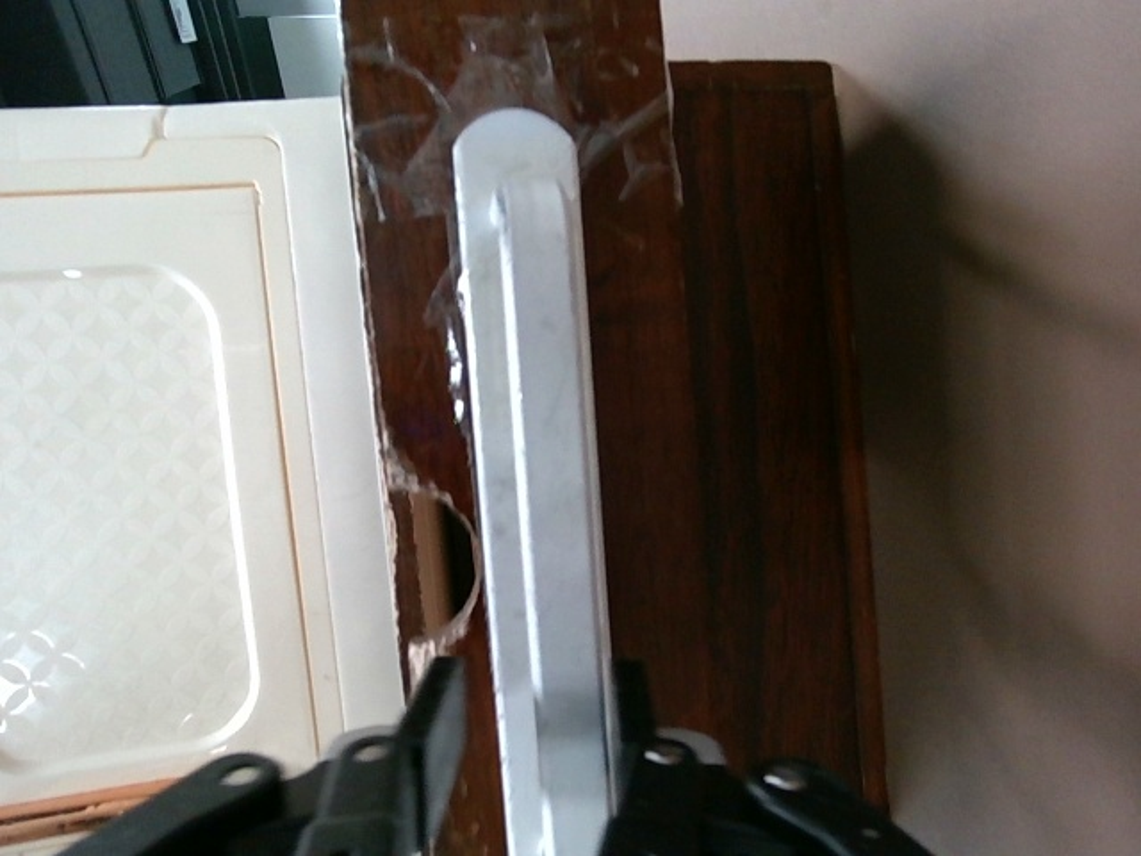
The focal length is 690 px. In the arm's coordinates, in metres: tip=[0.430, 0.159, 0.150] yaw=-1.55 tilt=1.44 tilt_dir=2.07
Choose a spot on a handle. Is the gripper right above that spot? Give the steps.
Handle: at (533, 395)
Where the gripper would land: (1128, 573)
Offset right in the picture ≈ -0.013 m
Offset up in the picture ≈ 0.065 m
Picture right, in the arm's axes = (cos(yaw), sin(yaw)) = (cos(-1.55), sin(-1.55)) = (0.021, -1.000)
Picture up, in the arm's axes = (-sin(yaw), cos(yaw)) = (1.000, 0.021)
Move = offset right × picture right + offset up × picture up = -0.013 × (0.021, -1.000) + 0.065 × (1.000, 0.021) = (0.065, 0.014) m
New position = tip + move = (0.430, 0.159) + (0.065, 0.014) = (0.495, 0.173) m
Distance to move = √(0.065² + 0.014²) = 0.066 m
Lined up (within 0.02 m)? 0.066 ≥ 0.02, so no
